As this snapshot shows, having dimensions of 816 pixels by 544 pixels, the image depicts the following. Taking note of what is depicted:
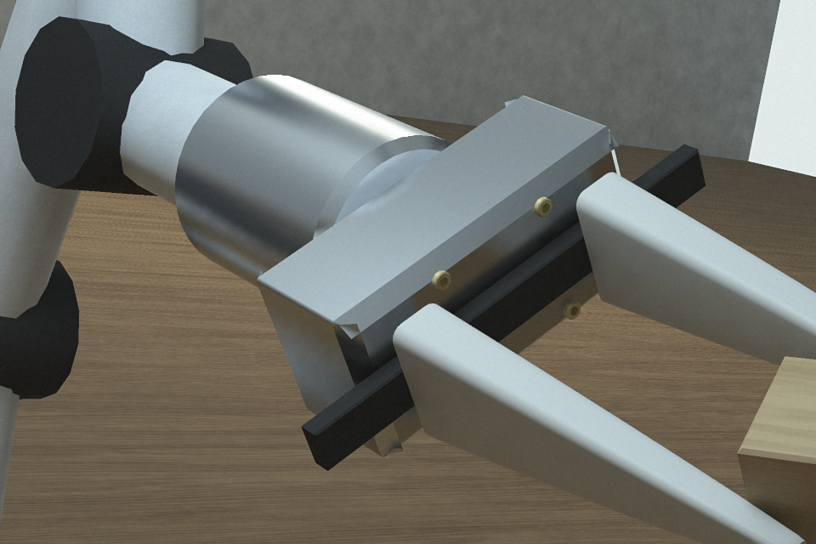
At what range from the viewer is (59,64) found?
1.899 feet

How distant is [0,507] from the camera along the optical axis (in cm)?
68.2

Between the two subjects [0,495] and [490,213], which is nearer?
[490,213]

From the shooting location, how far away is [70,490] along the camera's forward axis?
43.78 inches

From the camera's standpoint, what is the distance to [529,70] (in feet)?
18.213

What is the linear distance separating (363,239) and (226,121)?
75 mm

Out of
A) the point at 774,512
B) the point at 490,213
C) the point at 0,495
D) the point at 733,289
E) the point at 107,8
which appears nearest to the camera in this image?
the point at 774,512

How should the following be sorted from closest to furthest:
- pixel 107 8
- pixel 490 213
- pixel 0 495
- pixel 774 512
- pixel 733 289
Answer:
pixel 774 512, pixel 733 289, pixel 490 213, pixel 107 8, pixel 0 495

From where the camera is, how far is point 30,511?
1059mm

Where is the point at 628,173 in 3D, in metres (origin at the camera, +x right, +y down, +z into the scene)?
(0.544, -0.242, 4.605)

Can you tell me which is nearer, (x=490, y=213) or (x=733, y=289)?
(x=733, y=289)

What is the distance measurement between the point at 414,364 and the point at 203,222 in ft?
0.356

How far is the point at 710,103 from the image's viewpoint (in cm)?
602.3

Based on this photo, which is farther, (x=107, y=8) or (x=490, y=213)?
(x=107, y=8)

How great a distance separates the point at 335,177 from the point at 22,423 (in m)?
0.813

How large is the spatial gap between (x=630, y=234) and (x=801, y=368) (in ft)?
0.245

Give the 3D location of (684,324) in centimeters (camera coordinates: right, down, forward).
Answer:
(6.7, 1.3, 45.1)

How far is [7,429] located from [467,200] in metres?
0.274

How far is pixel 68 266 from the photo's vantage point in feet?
6.179

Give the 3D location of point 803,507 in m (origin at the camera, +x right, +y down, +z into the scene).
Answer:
(0.079, 0.047, 0.372)

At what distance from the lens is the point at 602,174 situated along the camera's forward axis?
47.2 centimetres

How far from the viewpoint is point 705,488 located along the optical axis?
1.252 ft

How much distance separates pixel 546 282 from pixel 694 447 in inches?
43.65
